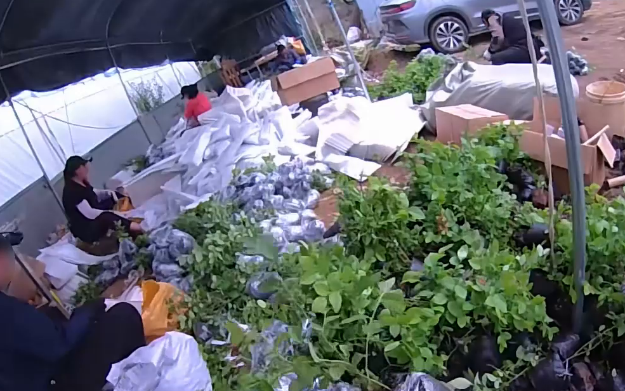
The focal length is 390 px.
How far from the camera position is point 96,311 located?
3.816 ft

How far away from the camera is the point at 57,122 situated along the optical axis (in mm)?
3656

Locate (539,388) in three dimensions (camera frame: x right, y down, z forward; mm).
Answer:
(554, 463, 750)

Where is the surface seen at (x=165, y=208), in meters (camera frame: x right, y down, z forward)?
(-1.108, 0.087, 2.796)

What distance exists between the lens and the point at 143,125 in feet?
17.24

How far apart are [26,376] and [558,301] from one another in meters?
1.55

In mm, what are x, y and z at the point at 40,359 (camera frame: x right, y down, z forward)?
(-792, 448, 847)

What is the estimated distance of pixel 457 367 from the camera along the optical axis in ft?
3.15

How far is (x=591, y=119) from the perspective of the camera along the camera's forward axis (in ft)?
5.38

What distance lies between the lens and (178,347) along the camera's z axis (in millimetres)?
1195

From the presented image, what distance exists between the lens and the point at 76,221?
9.449 feet

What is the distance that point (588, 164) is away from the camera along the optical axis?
1.49 meters

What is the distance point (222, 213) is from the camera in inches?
79.22
